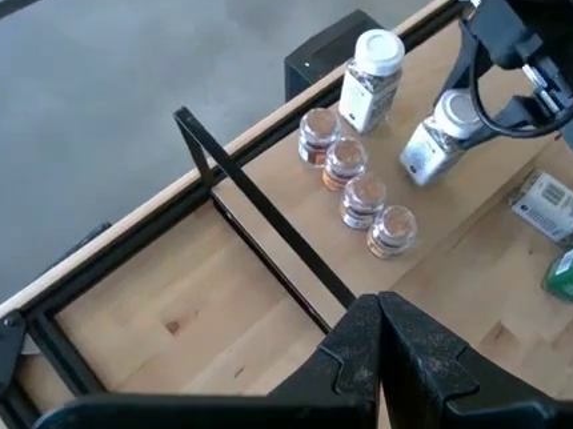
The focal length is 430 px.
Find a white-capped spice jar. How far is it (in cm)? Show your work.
Position in the image: (432, 152)
Edge pixels: (423, 123), (463, 154)
Apparent size = √((463 - 423)² + (154 - 123)²) = 51 px
Real size ≈ 4.7 cm
Depth = focal length × real size / apparent size = 430 × 4.7 / 51 = 39.6 cm
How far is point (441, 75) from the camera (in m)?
0.529
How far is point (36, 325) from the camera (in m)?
0.417
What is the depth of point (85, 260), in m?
0.442
